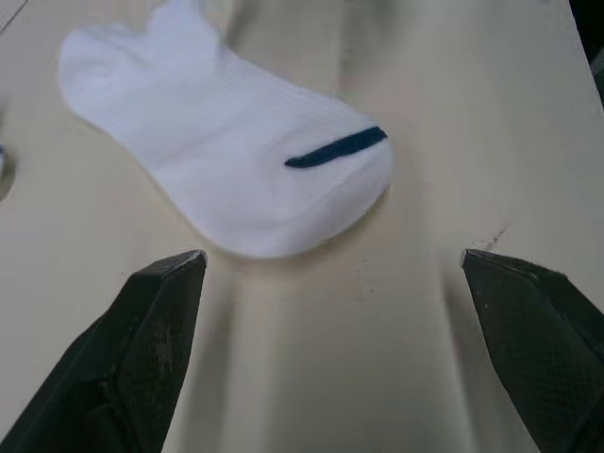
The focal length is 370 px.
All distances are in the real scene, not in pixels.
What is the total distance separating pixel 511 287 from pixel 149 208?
0.466ft

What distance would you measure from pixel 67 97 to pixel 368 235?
0.690 ft

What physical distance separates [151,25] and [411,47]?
17.5 centimetres

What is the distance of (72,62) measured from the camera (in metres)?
0.25

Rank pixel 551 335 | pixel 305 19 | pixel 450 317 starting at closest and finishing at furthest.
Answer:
1. pixel 551 335
2. pixel 450 317
3. pixel 305 19

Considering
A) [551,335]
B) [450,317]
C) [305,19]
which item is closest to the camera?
[551,335]

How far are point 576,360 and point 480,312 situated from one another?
33mm

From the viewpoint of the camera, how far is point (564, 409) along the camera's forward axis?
63 millimetres

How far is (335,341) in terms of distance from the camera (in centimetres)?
11.8

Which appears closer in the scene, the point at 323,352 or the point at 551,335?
the point at 551,335

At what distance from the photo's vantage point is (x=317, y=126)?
6.24 inches

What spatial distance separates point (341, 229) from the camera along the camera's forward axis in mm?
135

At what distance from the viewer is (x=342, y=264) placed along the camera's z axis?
129 mm

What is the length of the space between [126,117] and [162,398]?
0.17 metres

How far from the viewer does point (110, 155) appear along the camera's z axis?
191 mm

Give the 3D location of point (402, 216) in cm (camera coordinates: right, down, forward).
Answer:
(3.6, -0.3, 13.3)

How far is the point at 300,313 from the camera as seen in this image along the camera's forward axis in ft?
0.41

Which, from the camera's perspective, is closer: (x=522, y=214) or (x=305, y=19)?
(x=522, y=214)

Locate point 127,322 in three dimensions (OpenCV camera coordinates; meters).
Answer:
(-0.029, 0.017, 0.063)

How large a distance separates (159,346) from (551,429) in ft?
0.24

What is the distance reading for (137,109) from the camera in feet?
0.67

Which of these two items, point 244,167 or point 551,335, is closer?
point 551,335

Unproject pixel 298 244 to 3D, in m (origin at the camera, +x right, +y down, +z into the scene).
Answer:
(-0.001, 0.007, 0.135)
